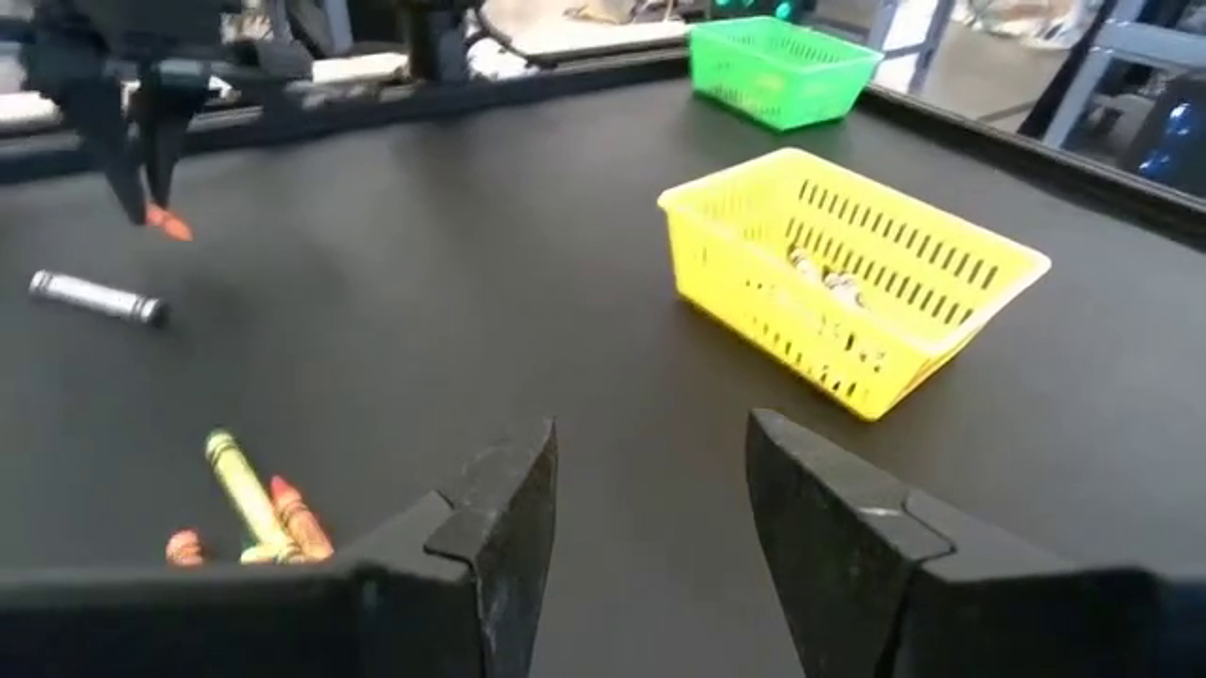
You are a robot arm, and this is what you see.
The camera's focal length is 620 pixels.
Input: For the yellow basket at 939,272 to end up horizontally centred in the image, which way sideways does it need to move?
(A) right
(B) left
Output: B
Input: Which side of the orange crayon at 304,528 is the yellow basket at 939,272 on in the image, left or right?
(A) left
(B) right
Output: B
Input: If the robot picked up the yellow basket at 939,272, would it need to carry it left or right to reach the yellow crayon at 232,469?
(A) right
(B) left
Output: B
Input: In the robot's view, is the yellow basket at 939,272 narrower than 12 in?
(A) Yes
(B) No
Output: A
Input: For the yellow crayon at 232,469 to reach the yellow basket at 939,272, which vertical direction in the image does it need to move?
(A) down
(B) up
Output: B
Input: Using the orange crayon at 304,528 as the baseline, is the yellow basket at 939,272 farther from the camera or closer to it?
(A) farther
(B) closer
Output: A
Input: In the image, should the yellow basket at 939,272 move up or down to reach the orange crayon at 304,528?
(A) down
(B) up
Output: A
